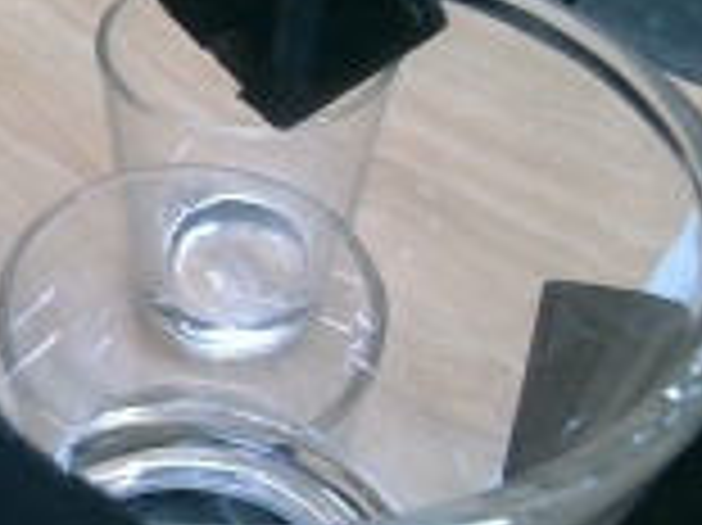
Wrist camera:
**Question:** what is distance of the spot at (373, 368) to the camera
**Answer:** The distance between the lens and the spot at (373, 368) is 0.123 m.

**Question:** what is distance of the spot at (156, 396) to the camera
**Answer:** The distance between the lens and the spot at (156, 396) is 0.129 m.

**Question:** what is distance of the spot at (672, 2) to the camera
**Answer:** The distance between the lens and the spot at (672, 2) is 1.661 m.

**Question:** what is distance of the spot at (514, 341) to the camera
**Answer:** The distance between the lens and the spot at (514, 341) is 0.107 m.

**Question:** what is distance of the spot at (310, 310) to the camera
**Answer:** The distance between the lens and the spot at (310, 310) is 0.121 m.

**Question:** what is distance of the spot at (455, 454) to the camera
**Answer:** The distance between the lens and the spot at (455, 454) is 0.118 m.

